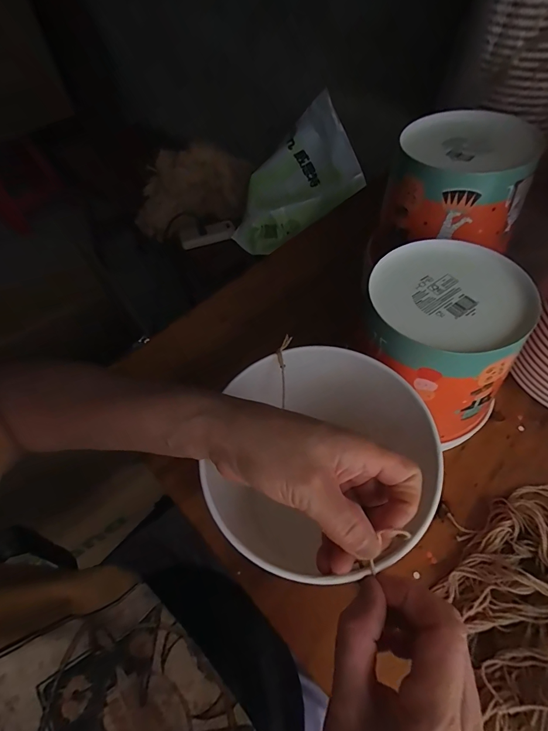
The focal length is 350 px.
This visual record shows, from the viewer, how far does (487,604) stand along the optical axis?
277 millimetres

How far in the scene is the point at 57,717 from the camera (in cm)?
19.2

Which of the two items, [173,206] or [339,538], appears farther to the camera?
[173,206]

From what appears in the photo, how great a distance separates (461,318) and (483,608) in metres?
0.23

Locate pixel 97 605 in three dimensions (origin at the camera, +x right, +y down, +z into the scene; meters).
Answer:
(-0.140, 0.191, 0.280)

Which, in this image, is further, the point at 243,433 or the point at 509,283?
the point at 509,283

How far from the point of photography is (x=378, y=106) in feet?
2.14

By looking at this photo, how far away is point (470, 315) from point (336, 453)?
0.582 ft

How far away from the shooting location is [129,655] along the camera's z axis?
0.27 meters

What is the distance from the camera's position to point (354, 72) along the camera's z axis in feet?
2.01

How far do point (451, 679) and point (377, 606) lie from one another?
40mm

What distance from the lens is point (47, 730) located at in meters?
0.19

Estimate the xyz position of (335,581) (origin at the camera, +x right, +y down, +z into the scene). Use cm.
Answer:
(3.5, 12.2, 19.9)

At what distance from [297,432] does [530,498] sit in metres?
0.28

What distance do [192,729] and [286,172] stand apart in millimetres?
896

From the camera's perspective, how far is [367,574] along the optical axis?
19.8 cm

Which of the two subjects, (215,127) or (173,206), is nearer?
(173,206)

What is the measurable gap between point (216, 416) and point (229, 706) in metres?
0.23

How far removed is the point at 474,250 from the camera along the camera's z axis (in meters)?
0.31

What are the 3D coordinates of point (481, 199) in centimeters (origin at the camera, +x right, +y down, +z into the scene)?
(18.7, -14.9, 31.7)

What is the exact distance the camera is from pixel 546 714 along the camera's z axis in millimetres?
230

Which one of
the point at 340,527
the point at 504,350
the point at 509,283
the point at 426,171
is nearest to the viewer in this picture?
the point at 340,527

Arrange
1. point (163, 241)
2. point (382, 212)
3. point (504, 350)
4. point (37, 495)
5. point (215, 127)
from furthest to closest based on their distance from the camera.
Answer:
point (215, 127), point (163, 241), point (37, 495), point (382, 212), point (504, 350)
